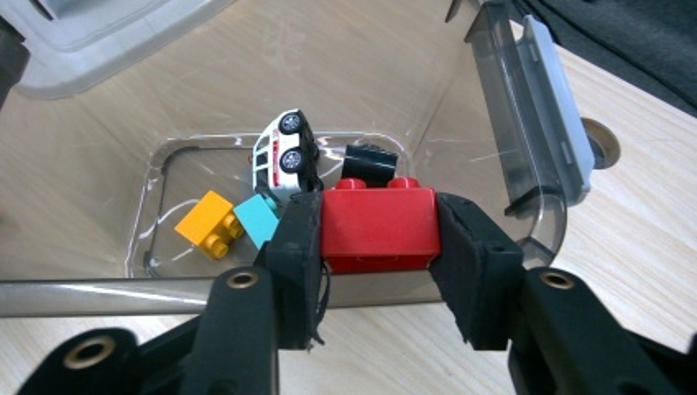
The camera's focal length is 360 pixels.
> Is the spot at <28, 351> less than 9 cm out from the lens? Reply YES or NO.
NO
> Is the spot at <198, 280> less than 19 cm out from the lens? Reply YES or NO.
YES
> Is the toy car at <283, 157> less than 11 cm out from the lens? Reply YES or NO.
NO
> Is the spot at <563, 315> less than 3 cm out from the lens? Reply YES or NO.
NO
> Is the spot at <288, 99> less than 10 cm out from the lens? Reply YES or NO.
NO
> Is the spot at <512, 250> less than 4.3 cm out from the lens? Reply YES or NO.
NO
